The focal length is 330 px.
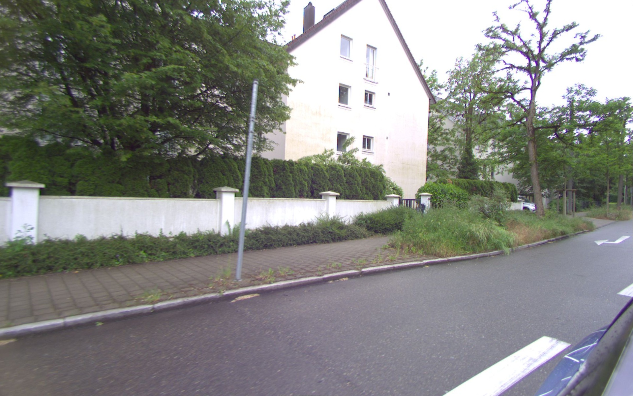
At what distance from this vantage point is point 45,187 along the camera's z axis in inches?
251

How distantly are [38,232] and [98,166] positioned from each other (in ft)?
5.45

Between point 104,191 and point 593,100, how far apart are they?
19369 millimetres

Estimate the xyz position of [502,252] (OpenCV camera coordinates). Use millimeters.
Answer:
(5241, 1538, 9023)

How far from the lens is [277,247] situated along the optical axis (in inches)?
331

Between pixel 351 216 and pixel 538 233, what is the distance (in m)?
6.11

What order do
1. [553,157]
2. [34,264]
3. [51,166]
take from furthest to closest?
[553,157], [51,166], [34,264]

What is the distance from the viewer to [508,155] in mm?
17866

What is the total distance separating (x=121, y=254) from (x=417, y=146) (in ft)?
65.5

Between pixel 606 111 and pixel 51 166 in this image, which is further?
pixel 606 111

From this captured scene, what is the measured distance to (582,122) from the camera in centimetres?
1407

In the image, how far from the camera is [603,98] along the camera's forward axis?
14.4 meters

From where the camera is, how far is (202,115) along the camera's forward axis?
8858mm

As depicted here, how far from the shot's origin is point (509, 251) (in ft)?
29.7

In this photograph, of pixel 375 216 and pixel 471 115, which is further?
pixel 471 115

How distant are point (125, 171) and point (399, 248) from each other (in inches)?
263

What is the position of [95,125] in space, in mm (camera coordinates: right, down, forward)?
(-4410, -1342, 6650)

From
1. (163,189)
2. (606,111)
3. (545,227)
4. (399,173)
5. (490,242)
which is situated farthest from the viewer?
(399,173)

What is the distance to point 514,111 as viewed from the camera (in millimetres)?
16655

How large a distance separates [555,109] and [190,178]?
17.0m

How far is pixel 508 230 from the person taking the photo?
32.8 feet

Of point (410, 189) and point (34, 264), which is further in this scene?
point (410, 189)

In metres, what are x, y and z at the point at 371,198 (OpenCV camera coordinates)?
(2.36, 0.18, 13.06)
